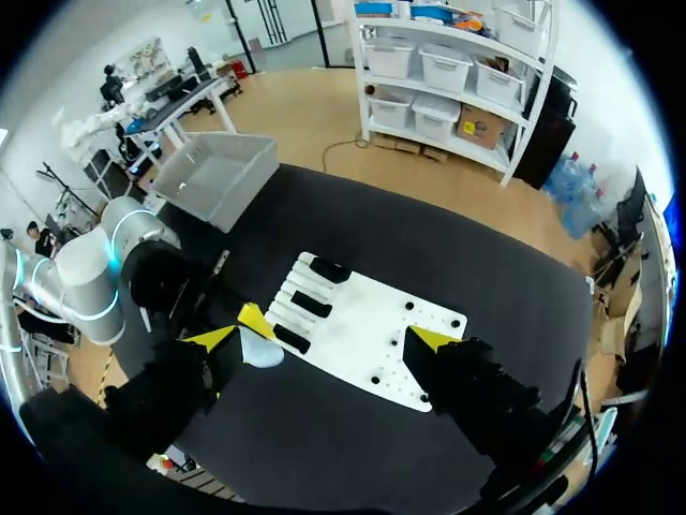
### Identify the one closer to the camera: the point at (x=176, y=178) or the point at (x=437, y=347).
the point at (x=437, y=347)

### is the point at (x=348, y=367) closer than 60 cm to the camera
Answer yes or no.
yes

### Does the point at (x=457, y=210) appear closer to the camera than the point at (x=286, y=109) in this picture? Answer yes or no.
yes

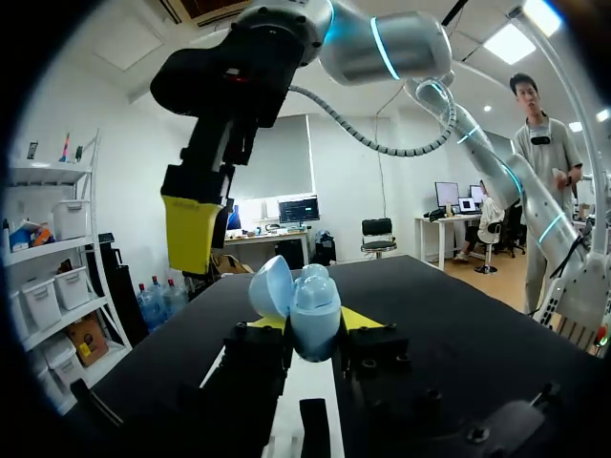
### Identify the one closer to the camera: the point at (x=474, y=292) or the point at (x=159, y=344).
the point at (x=159, y=344)

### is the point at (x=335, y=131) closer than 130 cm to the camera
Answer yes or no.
no

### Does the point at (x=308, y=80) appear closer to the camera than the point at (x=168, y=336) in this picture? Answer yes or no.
no

